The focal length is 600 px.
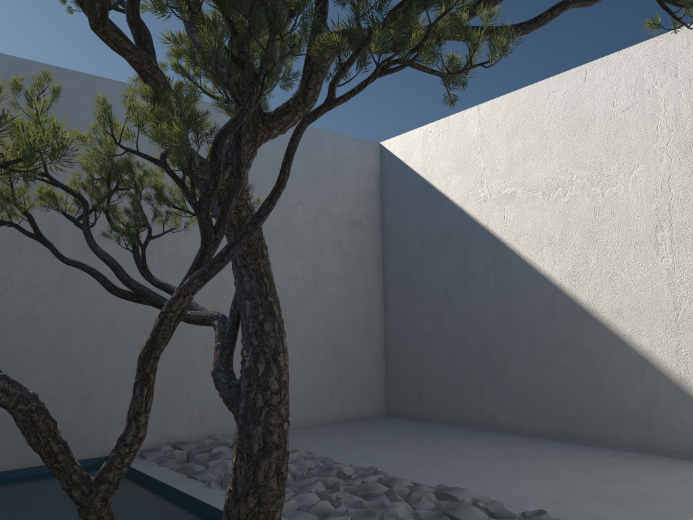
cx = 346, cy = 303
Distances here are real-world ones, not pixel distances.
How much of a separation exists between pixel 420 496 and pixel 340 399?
8.76ft

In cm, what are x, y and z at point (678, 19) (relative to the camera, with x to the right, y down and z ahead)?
(80, -68, 144)

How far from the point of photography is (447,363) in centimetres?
535

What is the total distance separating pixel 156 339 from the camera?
135 cm

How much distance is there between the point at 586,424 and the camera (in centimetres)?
432

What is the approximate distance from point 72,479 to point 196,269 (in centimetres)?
58

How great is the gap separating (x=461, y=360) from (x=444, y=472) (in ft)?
5.91

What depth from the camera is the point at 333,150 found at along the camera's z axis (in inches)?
225

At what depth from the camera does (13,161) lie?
0.71 metres

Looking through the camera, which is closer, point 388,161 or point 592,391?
point 592,391

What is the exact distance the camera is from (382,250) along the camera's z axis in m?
6.04

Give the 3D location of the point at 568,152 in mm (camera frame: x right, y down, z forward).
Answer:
(1650, -1127, 4456)

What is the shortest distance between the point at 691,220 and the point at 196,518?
3427mm

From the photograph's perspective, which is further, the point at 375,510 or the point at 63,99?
the point at 63,99

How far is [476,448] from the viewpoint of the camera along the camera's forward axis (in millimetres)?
4249

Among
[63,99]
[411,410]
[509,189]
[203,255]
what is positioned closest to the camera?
[203,255]

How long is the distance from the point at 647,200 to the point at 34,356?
4.24m

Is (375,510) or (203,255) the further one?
(375,510)

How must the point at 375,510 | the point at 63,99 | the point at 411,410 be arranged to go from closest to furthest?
the point at 375,510 < the point at 63,99 < the point at 411,410

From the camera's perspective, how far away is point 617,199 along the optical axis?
13.6 ft

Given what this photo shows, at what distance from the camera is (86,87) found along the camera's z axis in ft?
14.2

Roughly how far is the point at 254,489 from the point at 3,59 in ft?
12.4

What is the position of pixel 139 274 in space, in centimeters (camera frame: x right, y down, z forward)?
(-155, -22, 449)
